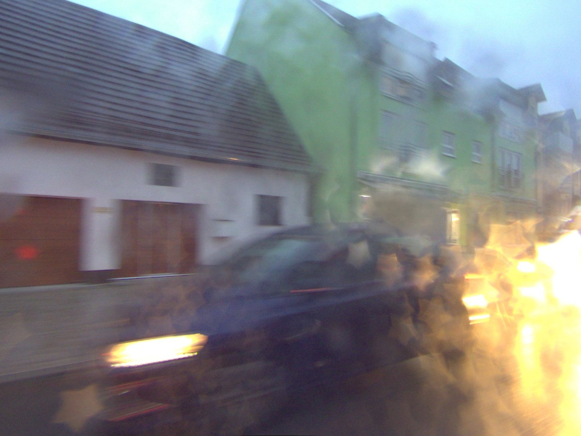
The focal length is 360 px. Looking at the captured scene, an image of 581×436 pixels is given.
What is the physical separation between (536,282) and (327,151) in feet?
25.4

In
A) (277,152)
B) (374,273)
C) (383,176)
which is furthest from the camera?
(383,176)

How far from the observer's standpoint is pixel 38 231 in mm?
8430

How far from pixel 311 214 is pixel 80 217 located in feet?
25.7

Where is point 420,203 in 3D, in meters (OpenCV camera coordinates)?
(5.63, -0.62, 15.69)

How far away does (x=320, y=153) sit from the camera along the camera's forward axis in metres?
13.5

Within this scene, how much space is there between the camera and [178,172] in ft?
33.9

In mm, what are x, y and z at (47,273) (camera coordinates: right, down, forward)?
(-5921, 1305, 8520)

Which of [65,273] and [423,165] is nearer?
[65,273]

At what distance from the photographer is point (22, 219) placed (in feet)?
27.0

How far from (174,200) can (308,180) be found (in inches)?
212

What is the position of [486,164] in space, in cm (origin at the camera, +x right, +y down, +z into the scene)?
(1032, -270, 1916)

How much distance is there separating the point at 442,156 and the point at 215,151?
11072 mm

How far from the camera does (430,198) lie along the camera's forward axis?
16160 mm

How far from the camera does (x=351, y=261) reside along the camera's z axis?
3.63m

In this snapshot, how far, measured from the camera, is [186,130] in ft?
34.6

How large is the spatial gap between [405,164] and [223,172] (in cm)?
761

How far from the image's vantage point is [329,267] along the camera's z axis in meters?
3.60

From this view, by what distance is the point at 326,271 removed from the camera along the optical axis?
11.4 ft

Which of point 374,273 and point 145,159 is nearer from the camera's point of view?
point 374,273

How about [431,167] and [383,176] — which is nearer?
[383,176]

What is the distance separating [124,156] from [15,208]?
270 centimetres

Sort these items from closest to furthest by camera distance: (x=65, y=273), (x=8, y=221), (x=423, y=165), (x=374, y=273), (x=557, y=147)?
(x=374, y=273), (x=8, y=221), (x=65, y=273), (x=423, y=165), (x=557, y=147)
